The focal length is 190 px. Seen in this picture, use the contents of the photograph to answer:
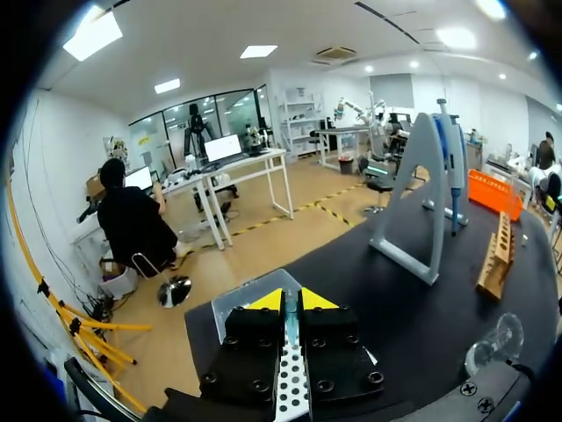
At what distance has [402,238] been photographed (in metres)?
0.374

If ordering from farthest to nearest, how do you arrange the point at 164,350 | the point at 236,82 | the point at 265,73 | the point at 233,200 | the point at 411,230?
the point at 236,82
the point at 265,73
the point at 233,200
the point at 164,350
the point at 411,230

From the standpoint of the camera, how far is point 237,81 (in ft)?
13.985

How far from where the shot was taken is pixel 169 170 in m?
4.443

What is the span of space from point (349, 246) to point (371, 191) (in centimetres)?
233.0

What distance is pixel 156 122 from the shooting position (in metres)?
3.737

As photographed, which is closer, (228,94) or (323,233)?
(323,233)

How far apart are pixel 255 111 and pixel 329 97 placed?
2.310 metres

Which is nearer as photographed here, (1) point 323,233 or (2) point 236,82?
(1) point 323,233

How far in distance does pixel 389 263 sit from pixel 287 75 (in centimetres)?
511.0

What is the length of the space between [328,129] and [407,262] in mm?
3527

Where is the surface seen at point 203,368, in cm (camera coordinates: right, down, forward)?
(-12.6, 21.6, 18.4)

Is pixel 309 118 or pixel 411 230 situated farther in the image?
pixel 309 118

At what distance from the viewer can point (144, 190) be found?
130.3 centimetres

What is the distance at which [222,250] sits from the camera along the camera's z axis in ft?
5.711

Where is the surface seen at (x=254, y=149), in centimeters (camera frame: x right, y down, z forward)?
(-37.6, -74.4, 183.6)

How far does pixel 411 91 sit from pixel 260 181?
5126 mm

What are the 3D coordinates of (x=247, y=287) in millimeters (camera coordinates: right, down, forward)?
(-68, 106, 276)

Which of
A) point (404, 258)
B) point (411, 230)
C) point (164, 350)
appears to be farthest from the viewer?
point (164, 350)

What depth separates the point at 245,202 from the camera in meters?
2.655

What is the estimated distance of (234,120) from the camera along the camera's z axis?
16.125 feet

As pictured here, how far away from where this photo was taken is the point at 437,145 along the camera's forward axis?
0.589 feet

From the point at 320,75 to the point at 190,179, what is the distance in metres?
4.931
